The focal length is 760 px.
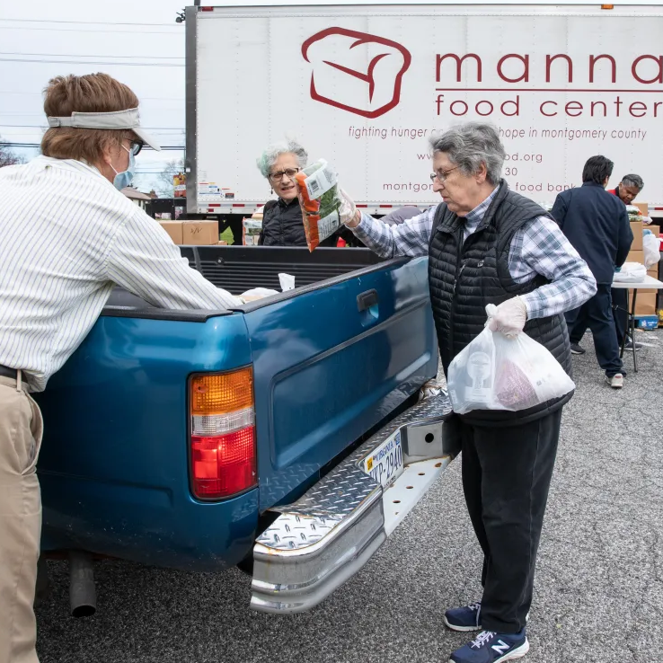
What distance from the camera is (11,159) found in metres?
31.4

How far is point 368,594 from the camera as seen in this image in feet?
10.5

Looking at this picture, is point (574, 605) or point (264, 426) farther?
point (574, 605)

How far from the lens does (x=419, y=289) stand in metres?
3.51

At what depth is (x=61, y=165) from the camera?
2184 mm

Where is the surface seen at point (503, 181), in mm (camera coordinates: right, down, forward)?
(623, -545, 2741)

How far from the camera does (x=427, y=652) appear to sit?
2.78 meters

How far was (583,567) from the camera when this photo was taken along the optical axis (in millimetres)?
3414

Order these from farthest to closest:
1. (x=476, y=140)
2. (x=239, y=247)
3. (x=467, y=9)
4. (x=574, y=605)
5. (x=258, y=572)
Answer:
(x=467, y=9) > (x=239, y=247) > (x=574, y=605) > (x=476, y=140) > (x=258, y=572)

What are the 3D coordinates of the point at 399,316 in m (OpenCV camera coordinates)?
(0.30, -0.06, 3.31)

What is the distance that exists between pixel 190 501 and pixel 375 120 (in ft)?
29.5

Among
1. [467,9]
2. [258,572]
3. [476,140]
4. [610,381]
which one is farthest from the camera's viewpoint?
[467,9]

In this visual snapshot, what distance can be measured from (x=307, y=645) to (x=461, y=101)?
8864mm

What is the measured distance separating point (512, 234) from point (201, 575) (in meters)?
1.99

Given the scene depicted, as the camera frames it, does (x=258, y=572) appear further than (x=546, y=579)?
No

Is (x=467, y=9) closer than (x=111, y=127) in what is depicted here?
No

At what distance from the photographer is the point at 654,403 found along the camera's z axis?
20.2 feet

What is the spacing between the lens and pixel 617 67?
33.9ft

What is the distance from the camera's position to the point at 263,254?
411 centimetres

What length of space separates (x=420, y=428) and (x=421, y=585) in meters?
0.74

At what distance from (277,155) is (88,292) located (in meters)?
2.63

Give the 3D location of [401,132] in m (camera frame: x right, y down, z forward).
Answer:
(0.96, -2.73, 10.40)

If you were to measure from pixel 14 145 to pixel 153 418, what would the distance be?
31.6 metres
